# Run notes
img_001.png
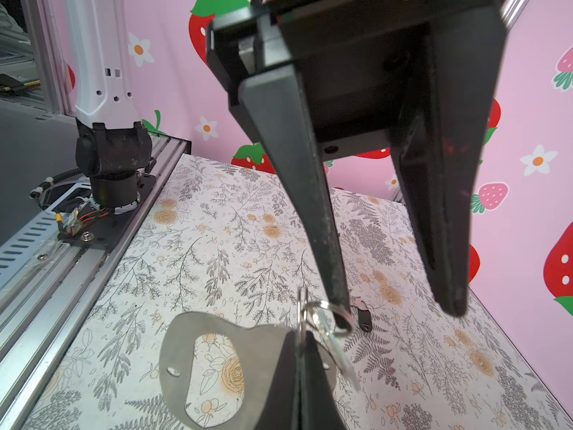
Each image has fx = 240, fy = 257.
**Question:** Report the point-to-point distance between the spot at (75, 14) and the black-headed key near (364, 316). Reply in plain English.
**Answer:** ~21.1 inches

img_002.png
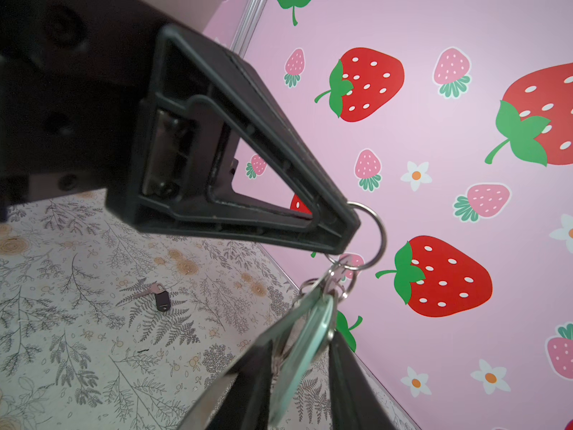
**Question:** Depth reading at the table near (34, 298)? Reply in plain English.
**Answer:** Maybe 14.4 inches.

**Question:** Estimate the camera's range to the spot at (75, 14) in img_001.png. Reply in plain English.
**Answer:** 11.0 inches.

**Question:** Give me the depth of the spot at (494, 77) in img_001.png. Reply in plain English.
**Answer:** It's about 2.3 inches away.

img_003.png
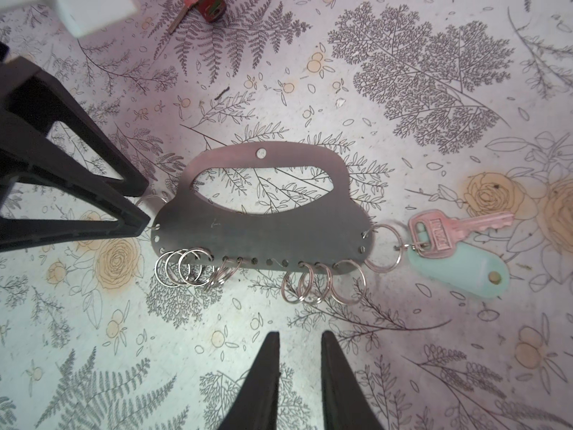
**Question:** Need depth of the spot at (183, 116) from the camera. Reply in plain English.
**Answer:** The spot at (183, 116) sits about 7.9 inches away.

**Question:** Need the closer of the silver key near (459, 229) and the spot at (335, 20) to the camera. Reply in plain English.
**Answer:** The silver key near (459, 229) is nearer.

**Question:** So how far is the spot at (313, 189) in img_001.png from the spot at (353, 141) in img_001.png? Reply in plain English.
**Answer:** That's roughly 2.2 inches.

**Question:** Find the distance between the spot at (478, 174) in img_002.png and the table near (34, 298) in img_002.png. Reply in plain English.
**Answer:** Around 30.6 inches, point to point.

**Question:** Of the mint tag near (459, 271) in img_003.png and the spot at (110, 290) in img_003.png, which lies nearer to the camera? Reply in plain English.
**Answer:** That would be the mint tag near (459, 271) in img_003.png.

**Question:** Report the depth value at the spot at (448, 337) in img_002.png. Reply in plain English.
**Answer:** It's roughly 20.1 inches from the lens.

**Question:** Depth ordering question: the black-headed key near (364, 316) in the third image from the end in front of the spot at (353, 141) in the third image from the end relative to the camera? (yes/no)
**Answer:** no

